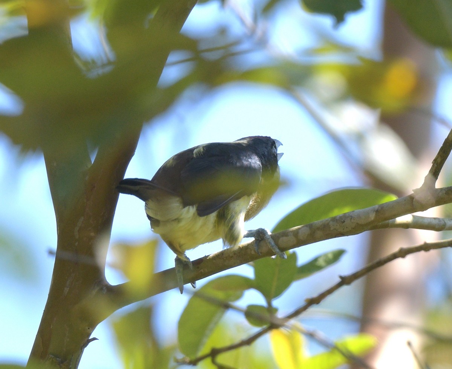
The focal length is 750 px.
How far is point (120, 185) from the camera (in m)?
0.417
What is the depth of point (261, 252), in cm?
42.7
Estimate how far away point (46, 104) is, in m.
0.249
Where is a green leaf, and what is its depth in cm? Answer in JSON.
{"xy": [333, 205], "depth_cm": 45.3}
